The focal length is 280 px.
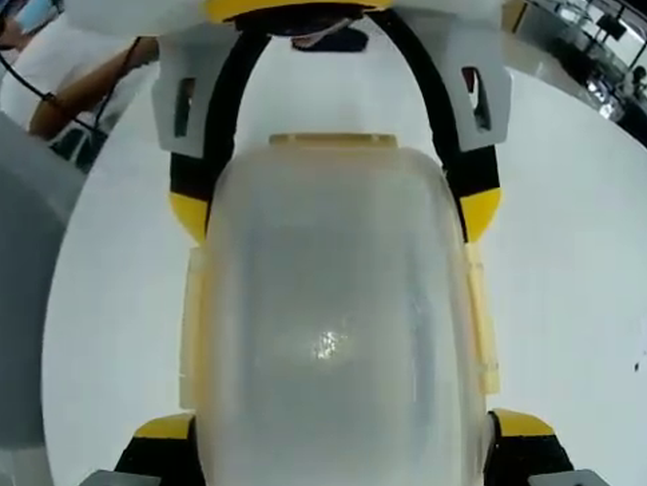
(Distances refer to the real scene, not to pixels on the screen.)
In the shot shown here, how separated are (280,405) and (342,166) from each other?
103 mm

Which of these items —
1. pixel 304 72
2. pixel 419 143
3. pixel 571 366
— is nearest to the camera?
pixel 571 366

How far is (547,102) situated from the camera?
1.061ft

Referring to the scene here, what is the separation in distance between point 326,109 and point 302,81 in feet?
0.209

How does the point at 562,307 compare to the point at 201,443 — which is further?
the point at 562,307

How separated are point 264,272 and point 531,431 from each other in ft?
0.401

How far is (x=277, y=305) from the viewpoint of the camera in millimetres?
103

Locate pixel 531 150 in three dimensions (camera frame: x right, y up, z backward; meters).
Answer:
(0.236, 0.118, -0.252)

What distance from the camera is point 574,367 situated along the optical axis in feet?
0.481

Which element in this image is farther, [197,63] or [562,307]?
[562,307]

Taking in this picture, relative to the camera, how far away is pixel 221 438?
0.079 m

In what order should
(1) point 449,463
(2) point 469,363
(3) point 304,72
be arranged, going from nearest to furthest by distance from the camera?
(1) point 449,463
(2) point 469,363
(3) point 304,72

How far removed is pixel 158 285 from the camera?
17.8cm

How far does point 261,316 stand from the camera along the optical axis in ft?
0.330

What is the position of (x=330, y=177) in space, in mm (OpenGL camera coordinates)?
(3, 29, -125)

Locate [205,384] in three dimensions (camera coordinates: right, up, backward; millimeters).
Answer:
(-47, -53, -93)

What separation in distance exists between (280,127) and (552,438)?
0.283 metres

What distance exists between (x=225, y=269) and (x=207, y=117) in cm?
6.1

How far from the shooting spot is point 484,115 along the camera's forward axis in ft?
0.292

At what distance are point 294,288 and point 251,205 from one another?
4.1 cm

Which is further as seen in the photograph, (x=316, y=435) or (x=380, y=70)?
(x=380, y=70)

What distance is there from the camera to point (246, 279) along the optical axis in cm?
10.7

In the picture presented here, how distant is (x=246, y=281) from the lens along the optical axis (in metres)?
0.106
